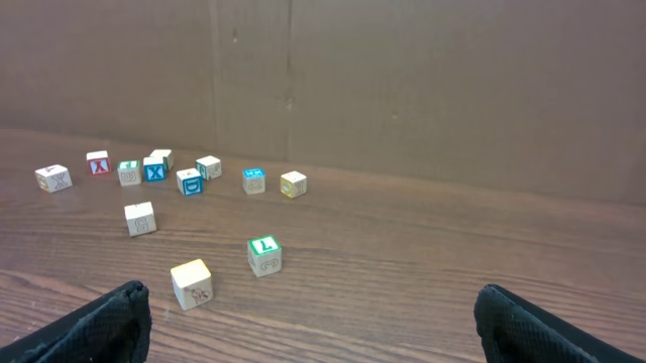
**How wide is the pale wooden cube @ x=293, y=179, so I know how far to open the claw?**
About 1.6 inches.

**Estimate the camera's range to the pale wooden cube @ x=293, y=179.**
About 20.1 inches.

**The small wooden cube @ x=52, y=175 is how far from the camera?**
About 18.9 inches.

